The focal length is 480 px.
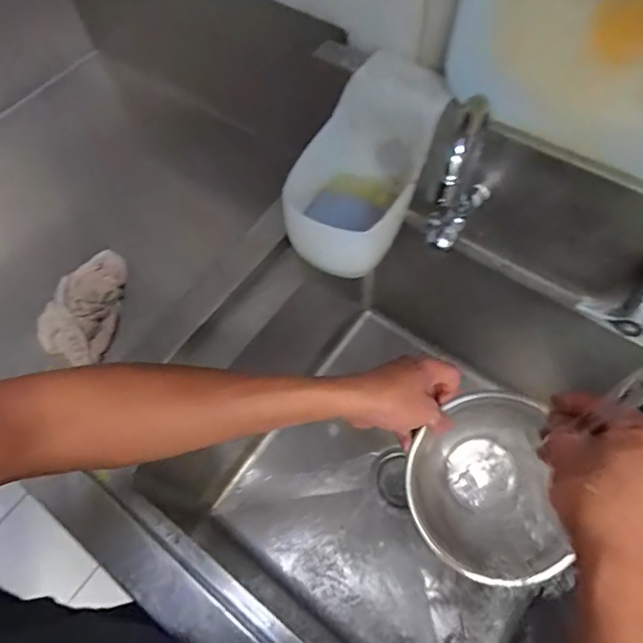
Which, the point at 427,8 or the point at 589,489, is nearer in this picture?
the point at 589,489

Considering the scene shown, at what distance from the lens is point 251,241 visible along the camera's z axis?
63.8 centimetres

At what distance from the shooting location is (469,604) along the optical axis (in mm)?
711

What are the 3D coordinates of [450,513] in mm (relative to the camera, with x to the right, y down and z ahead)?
(134, 200, 497)

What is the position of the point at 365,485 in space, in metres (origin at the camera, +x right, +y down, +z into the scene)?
(0.074, 0.274, 0.801)

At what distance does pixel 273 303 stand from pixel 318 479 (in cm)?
35.7

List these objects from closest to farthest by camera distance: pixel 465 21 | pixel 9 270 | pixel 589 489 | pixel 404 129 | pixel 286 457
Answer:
pixel 589 489, pixel 465 21, pixel 404 129, pixel 286 457, pixel 9 270

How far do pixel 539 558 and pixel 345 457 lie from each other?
1.367 ft

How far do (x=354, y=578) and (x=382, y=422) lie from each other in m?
0.44

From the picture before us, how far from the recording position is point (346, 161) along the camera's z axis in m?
0.60

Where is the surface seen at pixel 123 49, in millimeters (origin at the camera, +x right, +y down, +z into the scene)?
(-376, -517, 911)

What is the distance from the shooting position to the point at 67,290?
2.287ft

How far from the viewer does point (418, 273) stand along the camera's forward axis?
0.88 m

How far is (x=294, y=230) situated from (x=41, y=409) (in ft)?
1.07

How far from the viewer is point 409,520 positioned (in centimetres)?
76.3

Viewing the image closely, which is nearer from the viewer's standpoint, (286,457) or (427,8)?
(427,8)

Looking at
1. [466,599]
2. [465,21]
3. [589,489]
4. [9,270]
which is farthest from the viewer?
[9,270]

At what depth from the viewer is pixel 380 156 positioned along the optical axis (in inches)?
23.81

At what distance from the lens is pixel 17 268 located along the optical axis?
1.02m

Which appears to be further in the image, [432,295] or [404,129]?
[432,295]

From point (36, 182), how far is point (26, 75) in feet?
0.66

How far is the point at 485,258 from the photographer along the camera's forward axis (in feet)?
2.06

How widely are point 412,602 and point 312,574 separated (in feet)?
0.51
